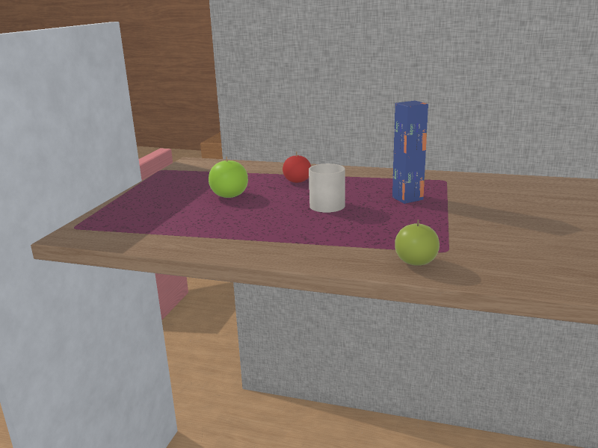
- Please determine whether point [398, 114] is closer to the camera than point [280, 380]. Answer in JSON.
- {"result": true}
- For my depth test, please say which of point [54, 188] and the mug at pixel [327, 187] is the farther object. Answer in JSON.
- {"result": "point [54, 188]"}
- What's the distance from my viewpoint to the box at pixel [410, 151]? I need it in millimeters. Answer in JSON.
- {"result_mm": 1082}
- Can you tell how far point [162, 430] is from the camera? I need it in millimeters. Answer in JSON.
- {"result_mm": 1802}
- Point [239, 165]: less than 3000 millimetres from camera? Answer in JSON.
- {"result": true}
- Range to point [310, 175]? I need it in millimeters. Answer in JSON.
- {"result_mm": 1083}
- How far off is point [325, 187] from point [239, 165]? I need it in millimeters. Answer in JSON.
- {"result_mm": 201}
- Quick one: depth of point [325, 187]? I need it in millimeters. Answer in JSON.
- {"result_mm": 1071}
